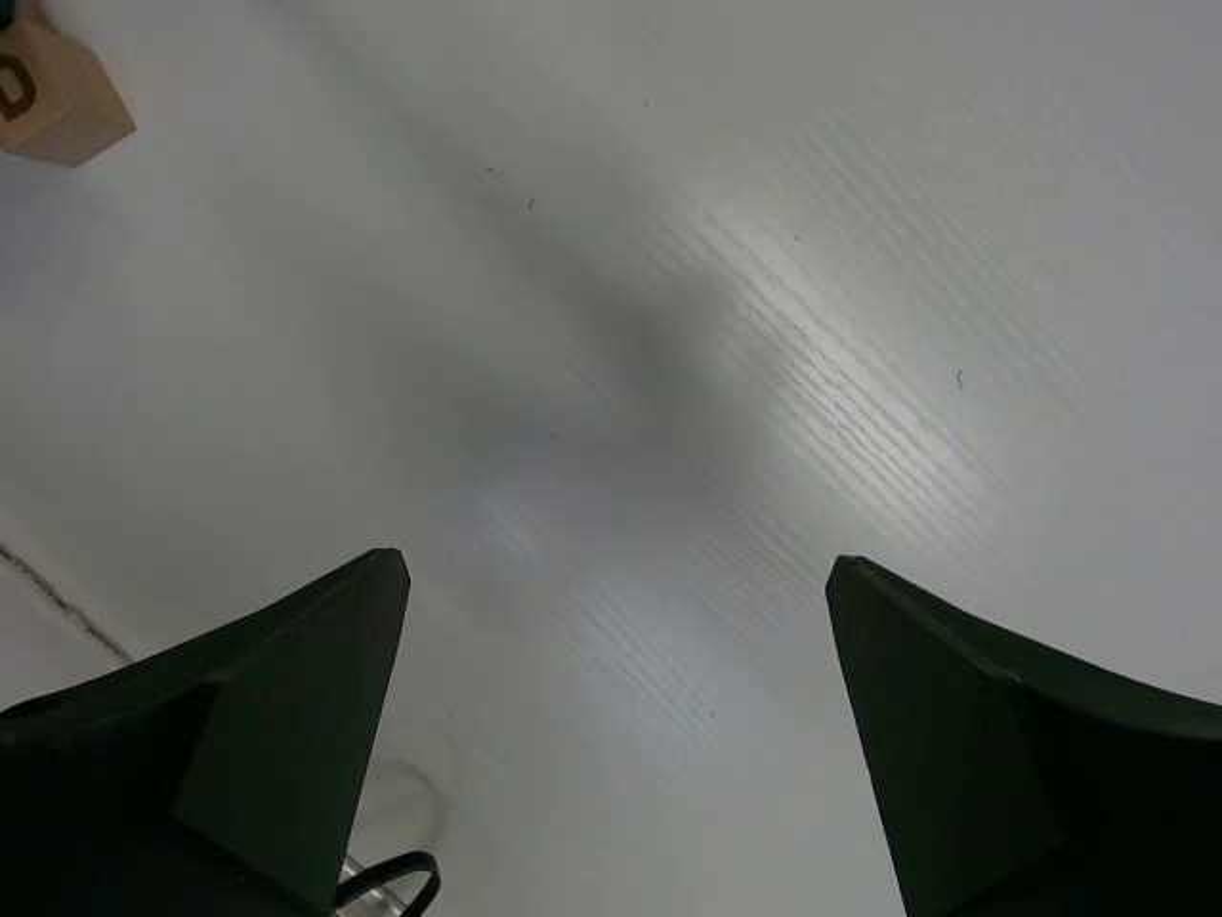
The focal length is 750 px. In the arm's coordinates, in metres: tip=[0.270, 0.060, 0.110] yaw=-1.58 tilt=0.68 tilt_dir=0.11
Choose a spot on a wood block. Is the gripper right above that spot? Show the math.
Wood block: at (62, 106)
Where the gripper would land: (646, 464)
Gap right in the picture ≈ -0.187 m
Gap up in the picture ≈ 0.119 m
Picture right, in the arm's axes = (cos(yaw), sin(yaw)) = (cos(-1.58), sin(-1.58)) = (-0.009, -1.000)
Picture up, in the arm's axes = (-sin(yaw), cos(yaw)) = (1.000, -0.009)
Move = gap right × picture right + gap up × picture up = -0.187 × (-0.009, -1.000) + 0.119 × (1.000, -0.009) = (0.121, 0.186) m
Target = tip + move = (0.270, 0.060) + (0.121, 0.186) = (0.391, 0.246) m
Distance to move = √(0.121² + 0.186²) = 0.222 m
Lined up (within 0.02 m)? 0.222 ≥ 0.02, so no
